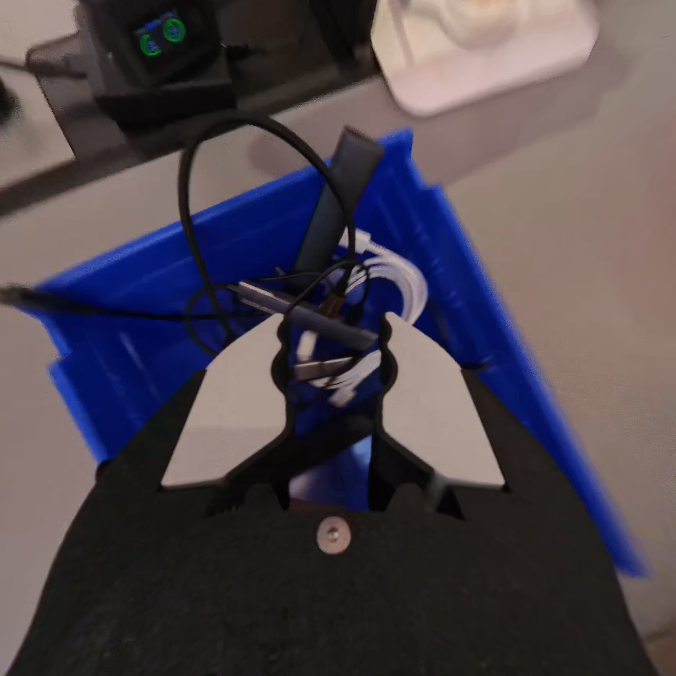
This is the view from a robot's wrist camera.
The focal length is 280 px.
**Question:** Compare the slim grey hub at <311, 311> with the blue bin at <146, 263>: which one is closer to the camera?
**Answer:** The blue bin

**Question:** Compare the longer dark hub at <336, 205> with the surface at <29, 417>: which one is closer to the camera?
**Answer:** The longer dark hub at <336, 205>

**Question:** Compare the surface at <87, 388> with the surface at <666, 641>: which one is closer to the camera?
**Answer:** The surface at <87, 388>

**Question:** Compare the surface at <8, 101> with the surface at <603, 94>: which one is closer to the camera?
**Answer:** The surface at <8, 101>

